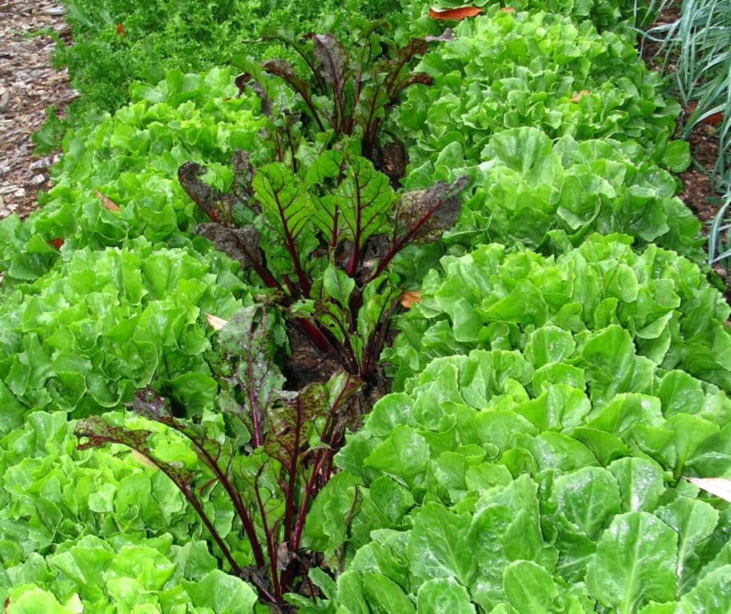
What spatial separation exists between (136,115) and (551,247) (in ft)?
6.17

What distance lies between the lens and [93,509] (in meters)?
1.81

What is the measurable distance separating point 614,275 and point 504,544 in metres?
0.91

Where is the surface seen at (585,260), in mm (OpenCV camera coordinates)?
(606, -129, 2160)

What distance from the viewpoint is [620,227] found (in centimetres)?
256

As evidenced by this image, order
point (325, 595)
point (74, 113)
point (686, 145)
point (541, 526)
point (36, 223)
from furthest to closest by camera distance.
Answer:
point (74, 113)
point (686, 145)
point (36, 223)
point (325, 595)
point (541, 526)

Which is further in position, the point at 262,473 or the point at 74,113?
the point at 74,113

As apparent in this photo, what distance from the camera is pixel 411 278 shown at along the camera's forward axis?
307 cm

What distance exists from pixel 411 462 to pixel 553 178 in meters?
1.28

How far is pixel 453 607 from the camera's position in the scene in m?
1.42

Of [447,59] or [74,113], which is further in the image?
[74,113]

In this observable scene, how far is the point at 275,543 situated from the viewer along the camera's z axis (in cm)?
213

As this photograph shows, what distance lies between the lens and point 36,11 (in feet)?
25.0

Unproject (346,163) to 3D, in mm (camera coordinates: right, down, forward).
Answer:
(-73, -544, 2961)

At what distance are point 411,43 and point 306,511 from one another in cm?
240

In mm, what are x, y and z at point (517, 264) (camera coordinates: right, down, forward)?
(433, -122, 2234)

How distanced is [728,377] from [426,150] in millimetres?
1744

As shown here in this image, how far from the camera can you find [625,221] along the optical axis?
2584 millimetres

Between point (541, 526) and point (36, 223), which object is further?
point (36, 223)

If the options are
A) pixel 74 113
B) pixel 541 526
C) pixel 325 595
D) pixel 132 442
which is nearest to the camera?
pixel 541 526

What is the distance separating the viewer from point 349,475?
6.64 feet

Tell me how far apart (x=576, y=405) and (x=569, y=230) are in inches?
36.0

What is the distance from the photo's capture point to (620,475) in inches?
61.4
